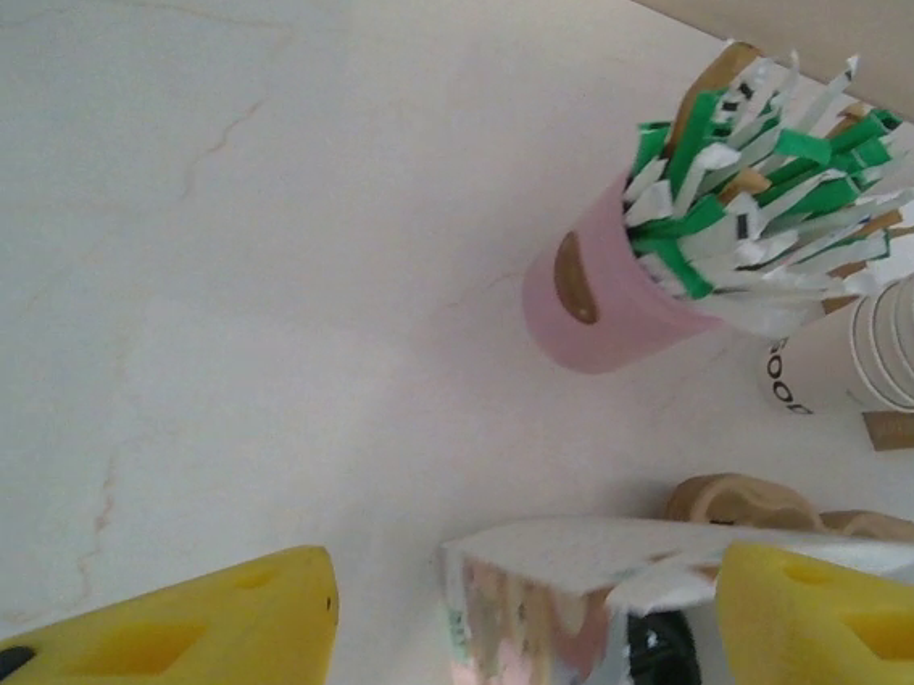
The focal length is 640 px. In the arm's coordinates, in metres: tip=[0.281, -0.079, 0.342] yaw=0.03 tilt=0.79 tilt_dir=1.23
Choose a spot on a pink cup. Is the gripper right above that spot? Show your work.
Pink cup: pixel (597, 313)
Where the gripper would land: (346, 535)
Error right in the picture ≈ 0.128 m
Error up in the picture ≈ 0.126 m
Picture right, in the arm's axes = (cos(yaw), sin(yaw)) = (cos(0.03), sin(0.03)) = (1.000, 0.030)
Picture up, in the arm's axes = (-sin(yaw), cos(yaw)) = (-0.030, 1.000)
Move = error right * picture right + error up * picture up = 0.128 * (1.000, 0.030) + 0.126 * (-0.030, 1.000) = (0.124, 0.130) m
New position = tip + move = (0.281, -0.079) + (0.124, 0.130) = (0.405, 0.051) m
Length of the move = sqrt(0.124^2 + 0.130^2) = 0.180 m
Lined up (within 0.02 m)? 0.180 >= 0.02, so no
